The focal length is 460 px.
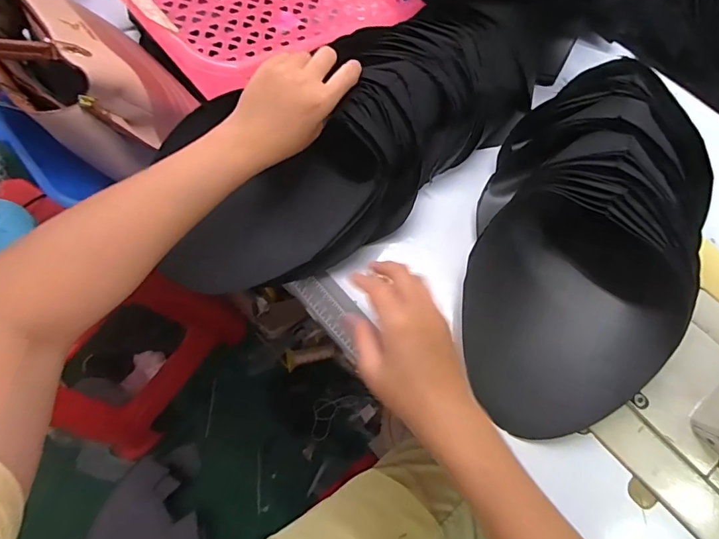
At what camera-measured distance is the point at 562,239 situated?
433mm

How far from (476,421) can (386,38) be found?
39.0cm

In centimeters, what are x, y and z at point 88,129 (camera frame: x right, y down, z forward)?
(-29.5, -15.5, 54.1)

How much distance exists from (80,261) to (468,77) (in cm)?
38.7

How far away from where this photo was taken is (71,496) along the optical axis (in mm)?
1114

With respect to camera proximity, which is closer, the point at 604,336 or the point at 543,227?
the point at 604,336

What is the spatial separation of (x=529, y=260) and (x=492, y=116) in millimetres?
191

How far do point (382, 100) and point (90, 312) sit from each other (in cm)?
29.8

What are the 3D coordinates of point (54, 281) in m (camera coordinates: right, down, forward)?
(-0.190, 0.007, 0.314)

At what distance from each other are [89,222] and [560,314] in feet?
1.235

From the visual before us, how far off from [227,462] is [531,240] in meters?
0.963

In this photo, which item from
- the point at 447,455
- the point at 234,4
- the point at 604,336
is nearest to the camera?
the point at 447,455

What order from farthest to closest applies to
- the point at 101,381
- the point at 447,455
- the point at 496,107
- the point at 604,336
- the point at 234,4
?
1. the point at 101,381
2. the point at 234,4
3. the point at 496,107
4. the point at 604,336
5. the point at 447,455

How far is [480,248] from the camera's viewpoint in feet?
1.375

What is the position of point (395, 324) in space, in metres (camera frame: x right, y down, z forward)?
(0.027, 0.038, 0.320)

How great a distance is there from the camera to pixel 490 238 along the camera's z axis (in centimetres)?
41.7

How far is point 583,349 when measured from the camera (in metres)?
0.386

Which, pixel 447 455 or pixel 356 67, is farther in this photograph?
pixel 356 67

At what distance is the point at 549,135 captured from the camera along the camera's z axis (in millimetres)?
431

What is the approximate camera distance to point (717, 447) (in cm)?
35.5

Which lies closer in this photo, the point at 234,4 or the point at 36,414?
the point at 36,414

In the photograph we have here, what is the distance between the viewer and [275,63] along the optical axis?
415 mm

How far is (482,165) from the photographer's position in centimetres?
50.4
